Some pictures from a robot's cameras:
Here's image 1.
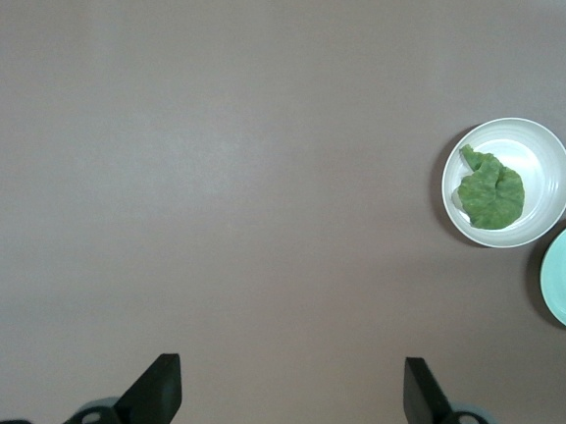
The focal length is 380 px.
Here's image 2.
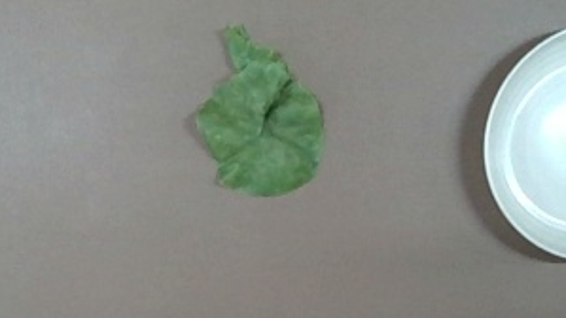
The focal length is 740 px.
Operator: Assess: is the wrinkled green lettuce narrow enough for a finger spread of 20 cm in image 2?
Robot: Yes.
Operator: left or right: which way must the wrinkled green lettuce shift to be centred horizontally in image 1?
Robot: Left.
